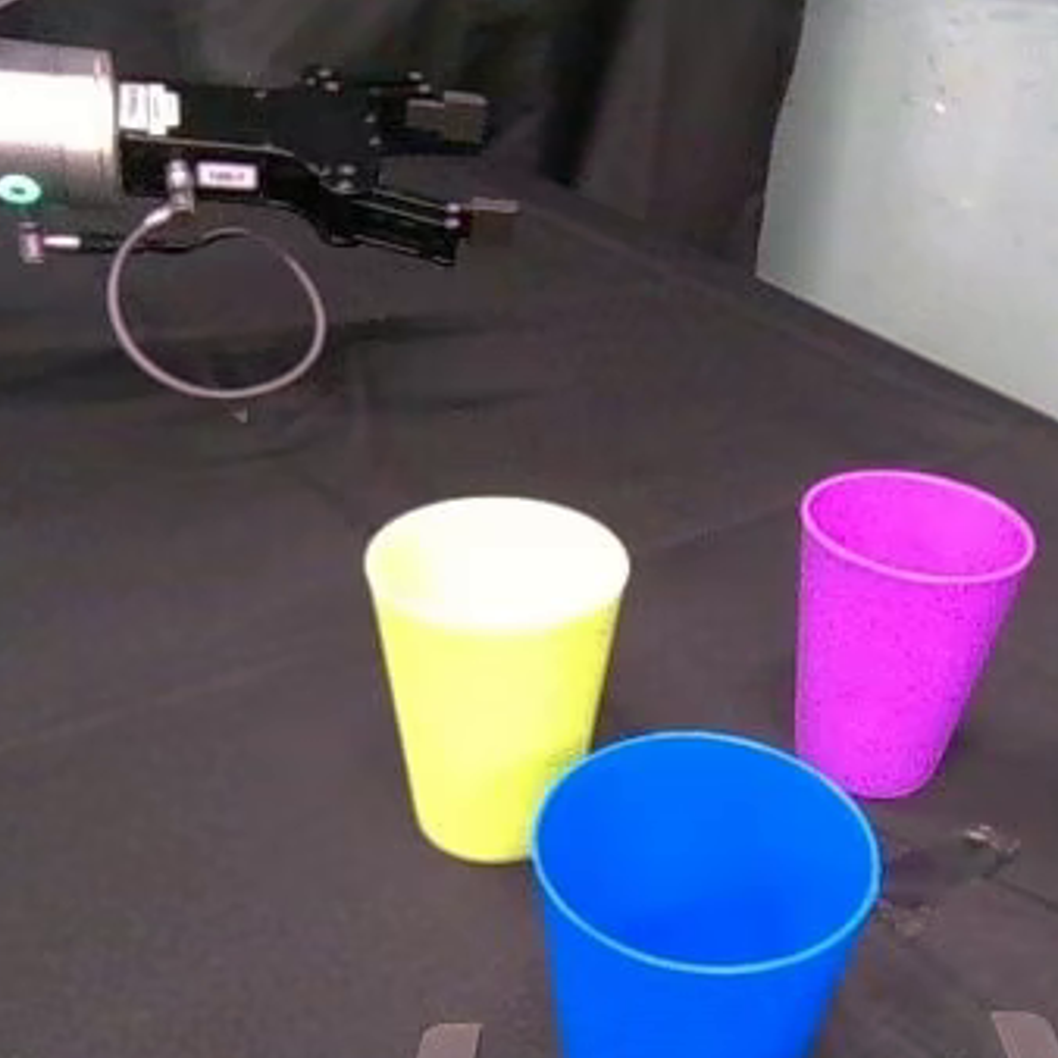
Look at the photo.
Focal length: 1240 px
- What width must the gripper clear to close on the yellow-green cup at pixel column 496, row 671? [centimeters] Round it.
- 5 cm
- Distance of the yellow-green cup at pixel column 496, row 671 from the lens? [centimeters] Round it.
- 28 cm
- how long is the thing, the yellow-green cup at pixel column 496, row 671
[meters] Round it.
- 0.09 m
